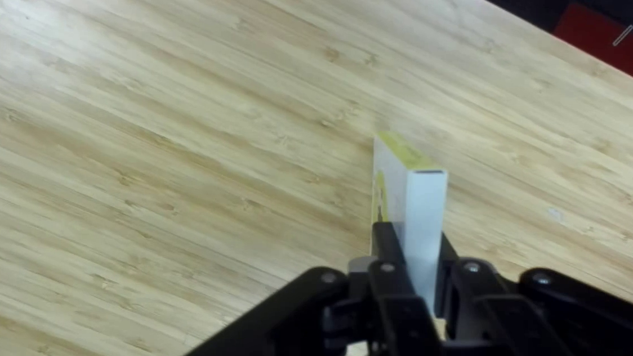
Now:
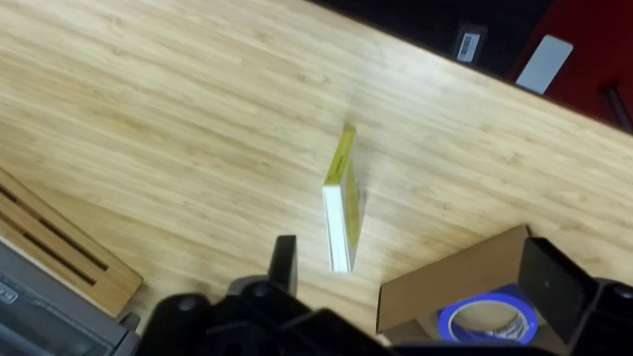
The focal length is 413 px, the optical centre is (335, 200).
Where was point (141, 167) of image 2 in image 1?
[24, 207]
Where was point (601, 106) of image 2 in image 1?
hidden
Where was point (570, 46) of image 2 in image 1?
hidden
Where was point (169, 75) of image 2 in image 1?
[112, 42]
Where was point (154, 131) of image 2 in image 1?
[63, 140]
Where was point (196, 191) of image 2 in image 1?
[120, 254]
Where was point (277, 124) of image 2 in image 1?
[283, 133]
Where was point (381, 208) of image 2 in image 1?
hidden
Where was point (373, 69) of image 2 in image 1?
[446, 47]
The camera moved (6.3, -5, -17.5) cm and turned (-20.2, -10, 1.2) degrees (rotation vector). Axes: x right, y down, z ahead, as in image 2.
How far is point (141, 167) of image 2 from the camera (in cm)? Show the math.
Match in image 1: (24, 207)
Lens distortion: small
Corrected for the turn = (24, 207) rotated by (20.2, 10, -1.2) degrees = (111, 69)
Shift in y = 69 - 167 = -98 px
Pixels from centre = 69 - 200 = -131 px
Depth = (focal length * move down - pixels from centre * move ahead) / shift = (413 * (-5) - (-131) * (-17.5)) / (-98) = (-2065 - 2292.5) / (-98) = -4357.5 / (-98) = 44.5 cm
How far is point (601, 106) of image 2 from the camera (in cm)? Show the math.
Match in image 1: hidden, so can't triangulate
Depth ~ 116.8 cm
